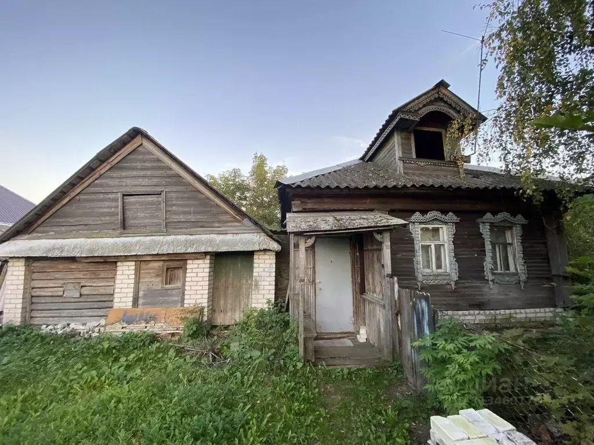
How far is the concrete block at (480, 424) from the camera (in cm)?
198.1
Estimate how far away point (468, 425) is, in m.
1.913
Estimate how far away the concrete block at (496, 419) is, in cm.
196.7
